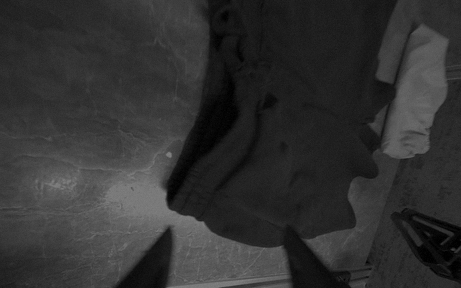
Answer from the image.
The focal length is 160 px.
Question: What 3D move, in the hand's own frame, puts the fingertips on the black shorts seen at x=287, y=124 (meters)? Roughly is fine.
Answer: right by 0.09 m, then up by 0.00 m, then forward by 0.17 m

